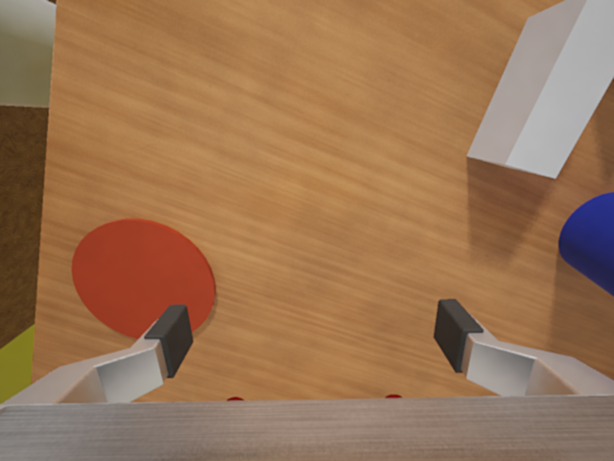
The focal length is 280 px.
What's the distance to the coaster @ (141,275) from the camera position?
7.8 in.
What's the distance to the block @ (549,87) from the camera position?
5.0 in.
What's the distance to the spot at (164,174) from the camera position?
7.0 in.
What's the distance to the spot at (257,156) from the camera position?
6.8 in.
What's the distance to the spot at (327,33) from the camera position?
5.9 in.
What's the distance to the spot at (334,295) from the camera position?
8.2 in.
